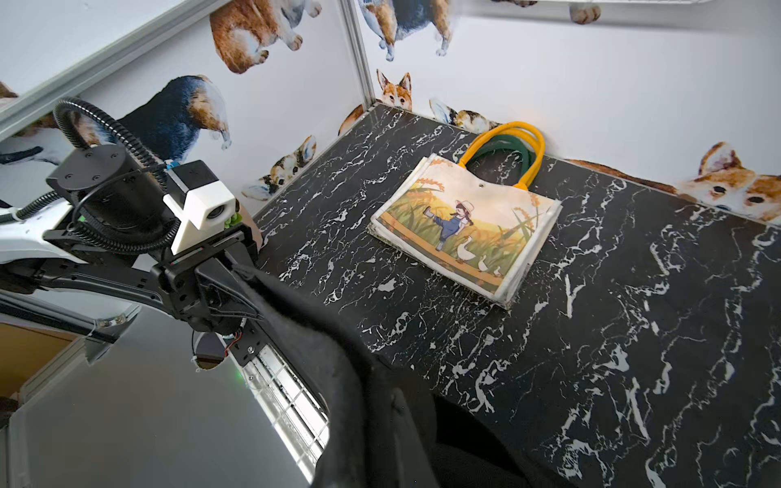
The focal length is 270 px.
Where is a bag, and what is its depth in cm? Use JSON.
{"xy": [470, 226], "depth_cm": 59.6}
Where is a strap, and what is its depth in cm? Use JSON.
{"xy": [508, 129], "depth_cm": 68.7}
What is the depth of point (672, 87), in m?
0.465
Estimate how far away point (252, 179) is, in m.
0.831
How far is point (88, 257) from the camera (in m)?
0.304
